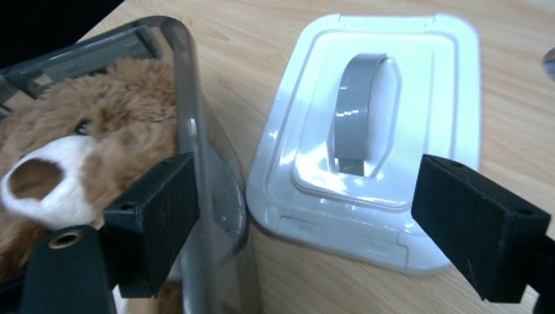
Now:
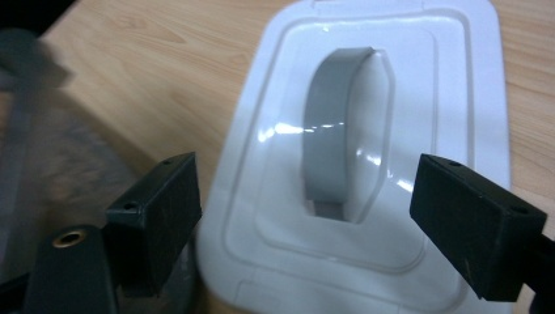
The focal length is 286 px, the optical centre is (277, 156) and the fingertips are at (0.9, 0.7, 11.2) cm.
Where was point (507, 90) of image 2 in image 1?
[482, 94]
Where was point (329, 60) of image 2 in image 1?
[355, 60]
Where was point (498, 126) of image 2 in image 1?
[473, 117]
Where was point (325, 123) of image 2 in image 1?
[352, 109]
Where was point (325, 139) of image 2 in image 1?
[352, 121]
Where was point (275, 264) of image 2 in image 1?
[307, 206]
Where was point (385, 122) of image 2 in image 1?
[393, 110]
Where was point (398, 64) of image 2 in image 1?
[404, 69]
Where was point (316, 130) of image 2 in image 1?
[345, 114]
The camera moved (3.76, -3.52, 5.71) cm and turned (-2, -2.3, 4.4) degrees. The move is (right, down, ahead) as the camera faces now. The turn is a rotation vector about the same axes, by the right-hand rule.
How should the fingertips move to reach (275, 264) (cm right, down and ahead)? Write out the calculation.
Match in image 1: (307, 206)
Lens distortion: small
Without the rotation = (307, 206) rotated by (2, 2.3, -4.4) degrees = (322, 193)
Shift in y = 193 − 264 = -71 px
Pixels from centre = 193 − 156 = 37 px
Depth = (focal length × move down − pixels from centre × move ahead) ÷ shift = (286 × (-3.52) − 37 × 5.71) ÷ (-71) = (-1006.72 − 211.27) ÷ (-71) = -1217.99 ÷ (-71) = 17.2 cm
Right of the camera = (x − centre x) × depth ÷ focal length = (275 − 277) × 17.2 ÷ 286 = -0.1 cm
Down from the camera = (y − centre y) × depth ÷ focal length = (264 − 156) × 17.2 ÷ 286 = 6.5 cm
Offset = (right, down, depth) − fingertips = (-0.1, 6.5, 17.2) − (0.9, 0.7, 11.2) = (-1.0, 5.8, 6.0) cm
Between the fingers? no
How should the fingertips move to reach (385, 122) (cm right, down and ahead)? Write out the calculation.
Match in image 1: (393, 110)
Lens distortion: small
Without the rotation = (393, 110) rotated by (2, 2.3, -4.4) degrees = (403, 89)
Shift in y = 89 − 122 = -33 px
Pixels from centre = 89 − 156 = -67 px
Depth = (focal length × move down − pixels from centre × move ahead) ÷ shift = (286 × (-3.52) − (-67) × 5.71) ÷ (-33) = (-1006.72 − (-382.57)) ÷ (-33) = -624.15 ÷ (-33) = 18.9 cm
Right of the camera = (x − centre x) × depth ÷ focal length = (385 − 277) × 18.9 ÷ 286 = 7.1 cm
Down from the camera = (y − centre y) × depth ÷ focal length = (122 − 156) × 18.9 ÷ 286 = -2.2 cm
Offset = (right, down, depth) − fingertips = (7.1, -2.2, 18.9) − (0.9, 0.7, 11.2) = (6.2, -2.9, 7.7) cm
Between the fingers? no
